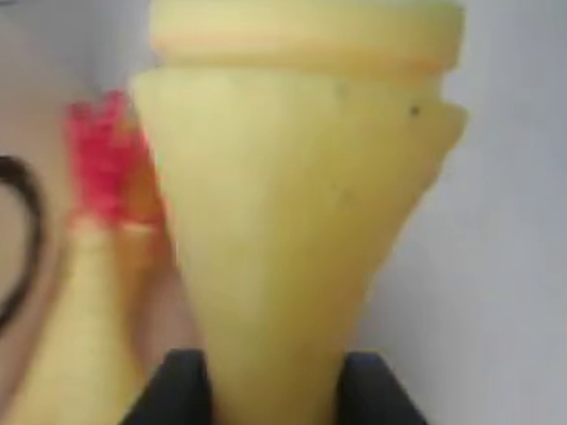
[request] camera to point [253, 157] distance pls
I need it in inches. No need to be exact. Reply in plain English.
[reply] Point [253, 157] sits 4 inches from the camera.
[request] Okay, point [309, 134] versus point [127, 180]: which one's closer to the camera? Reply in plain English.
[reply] Between point [309, 134] and point [127, 180], the lens is nearest to point [309, 134].
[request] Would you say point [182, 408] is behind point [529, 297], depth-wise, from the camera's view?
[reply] No
